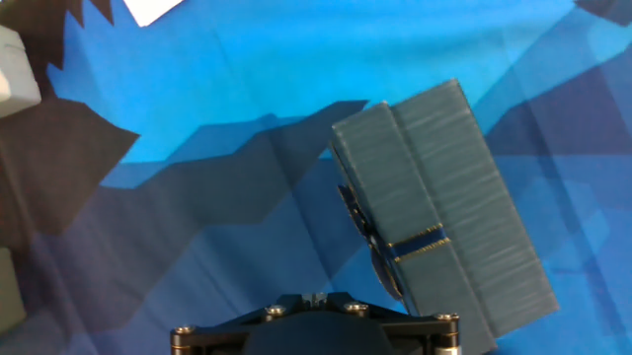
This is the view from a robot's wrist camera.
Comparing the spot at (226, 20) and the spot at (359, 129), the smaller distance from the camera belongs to the spot at (359, 129).
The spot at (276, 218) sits 398 millimetres from the camera.
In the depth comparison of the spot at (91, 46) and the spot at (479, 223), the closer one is the spot at (479, 223).
